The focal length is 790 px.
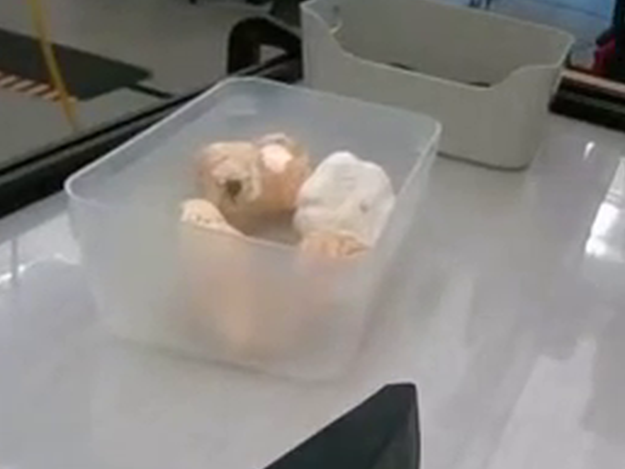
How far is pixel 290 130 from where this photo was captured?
504mm

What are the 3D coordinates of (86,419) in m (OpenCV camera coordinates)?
(-0.081, 0.068, 0.309)

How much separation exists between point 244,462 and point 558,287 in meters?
0.208

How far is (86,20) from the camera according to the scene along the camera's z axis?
341.7 centimetres

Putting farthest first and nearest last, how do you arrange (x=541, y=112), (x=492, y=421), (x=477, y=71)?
(x=477, y=71) → (x=541, y=112) → (x=492, y=421)

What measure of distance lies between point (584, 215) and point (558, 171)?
2.70 inches

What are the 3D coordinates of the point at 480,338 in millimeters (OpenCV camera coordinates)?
(81, 50, 370)

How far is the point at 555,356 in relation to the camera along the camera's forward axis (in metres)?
0.360

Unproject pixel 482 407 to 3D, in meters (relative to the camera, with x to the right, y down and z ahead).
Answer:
(0.072, 0.073, 0.326)

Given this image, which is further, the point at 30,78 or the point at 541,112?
the point at 30,78

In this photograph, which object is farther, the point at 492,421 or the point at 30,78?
the point at 30,78

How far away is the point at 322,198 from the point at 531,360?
145 mm

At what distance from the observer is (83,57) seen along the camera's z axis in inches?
119.79

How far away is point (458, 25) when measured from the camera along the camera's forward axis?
2.193 feet

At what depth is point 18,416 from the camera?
1.013ft

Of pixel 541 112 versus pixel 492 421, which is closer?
pixel 492 421

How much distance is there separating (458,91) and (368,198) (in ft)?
0.551

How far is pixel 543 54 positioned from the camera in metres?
0.643

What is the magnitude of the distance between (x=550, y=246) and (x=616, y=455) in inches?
7.01

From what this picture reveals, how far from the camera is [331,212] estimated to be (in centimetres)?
43.2

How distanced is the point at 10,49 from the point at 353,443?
321.9 cm

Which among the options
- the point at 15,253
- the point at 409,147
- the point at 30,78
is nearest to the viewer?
the point at 15,253

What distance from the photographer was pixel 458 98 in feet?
1.840
